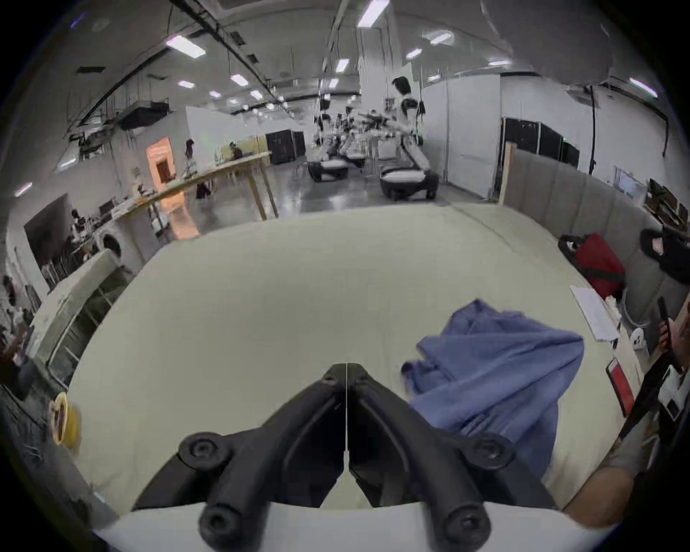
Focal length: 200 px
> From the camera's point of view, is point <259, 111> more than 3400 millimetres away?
Yep.
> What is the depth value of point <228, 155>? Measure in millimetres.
Around 5326 millimetres.
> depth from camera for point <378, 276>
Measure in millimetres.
It's about 514 millimetres away.
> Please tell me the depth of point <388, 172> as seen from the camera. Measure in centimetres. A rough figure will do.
I'd estimate 229 centimetres.
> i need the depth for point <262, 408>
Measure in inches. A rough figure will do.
Depth: 11 inches.
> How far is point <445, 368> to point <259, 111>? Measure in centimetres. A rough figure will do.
Approximately 837 centimetres.
